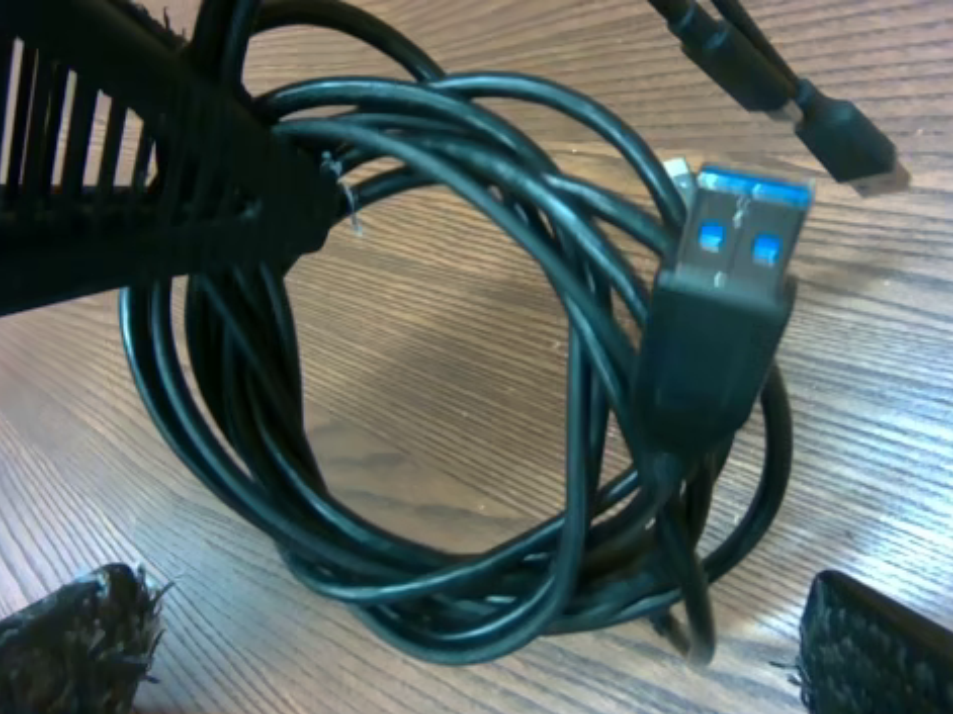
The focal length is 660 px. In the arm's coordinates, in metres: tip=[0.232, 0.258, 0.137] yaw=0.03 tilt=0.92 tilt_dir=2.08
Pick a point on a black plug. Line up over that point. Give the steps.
Black plug: pixel (723, 284)
Spot straight below the gripper: (594, 603)
Gap right in the image ~ 0.040 m
Gap up in the image ~ 0.035 m
Image right, in the arm's axes = (cos(yaw), sin(yaw)) = (cos(0.03), sin(0.03)) = (1.000, 0.030)
Image up, in the arm's axes = (-sin(yaw), cos(yaw)) = (-0.030, 1.000)
Move = gap right * image right + gap up * image up = 0.040 * (1.000, 0.030) + 0.035 * (-0.030, 1.000) = (0.039, 0.036) m
New position = tip + move = (0.232, 0.258) + (0.039, 0.036) = (0.271, 0.294) m
Distance to move = sqrt(0.039**2 + 0.036**2) = 0.053 m
Lined up before moving (within 0.02 m)? 0.053 >= 0.02, so no
